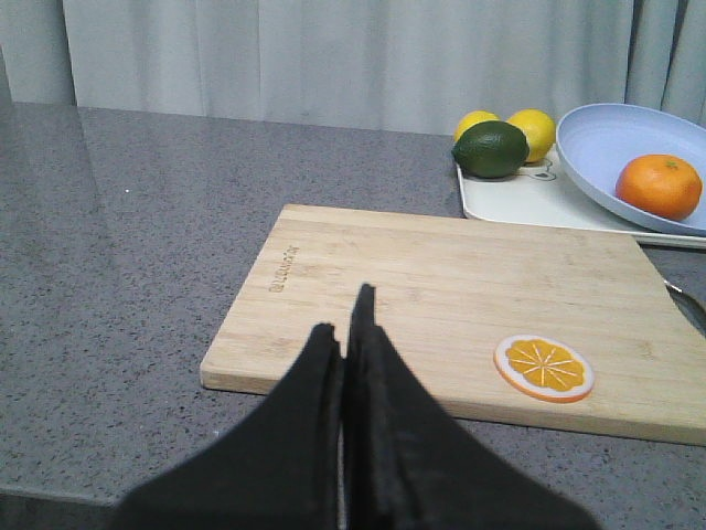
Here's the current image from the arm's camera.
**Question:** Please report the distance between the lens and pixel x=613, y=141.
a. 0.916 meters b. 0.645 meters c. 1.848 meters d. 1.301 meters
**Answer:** b. 0.645 meters

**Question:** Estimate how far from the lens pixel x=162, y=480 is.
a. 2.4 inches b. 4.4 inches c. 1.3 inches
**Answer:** a. 2.4 inches

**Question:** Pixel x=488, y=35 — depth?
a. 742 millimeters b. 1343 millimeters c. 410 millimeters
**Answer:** a. 742 millimeters

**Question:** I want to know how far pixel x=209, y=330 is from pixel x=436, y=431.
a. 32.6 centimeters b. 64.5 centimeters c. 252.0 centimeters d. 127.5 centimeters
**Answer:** a. 32.6 centimeters

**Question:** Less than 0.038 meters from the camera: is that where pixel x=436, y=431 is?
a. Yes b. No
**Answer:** b. No

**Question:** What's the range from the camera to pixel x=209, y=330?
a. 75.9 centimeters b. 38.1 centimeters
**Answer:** b. 38.1 centimeters

